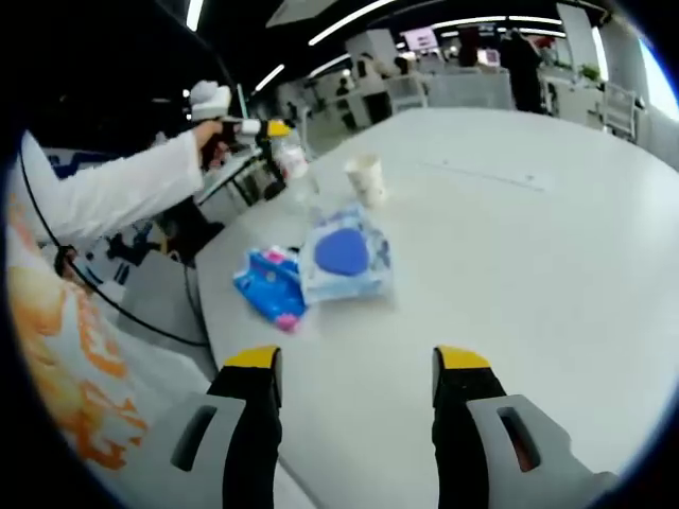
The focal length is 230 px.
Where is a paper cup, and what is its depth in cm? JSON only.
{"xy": [366, 178], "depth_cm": 37.8}
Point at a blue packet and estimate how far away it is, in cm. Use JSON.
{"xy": [272, 285], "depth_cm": 30.2}
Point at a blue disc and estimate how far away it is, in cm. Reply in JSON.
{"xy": [344, 255], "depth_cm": 31.7}
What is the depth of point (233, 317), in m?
0.335
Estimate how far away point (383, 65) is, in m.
2.473
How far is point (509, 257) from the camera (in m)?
0.231
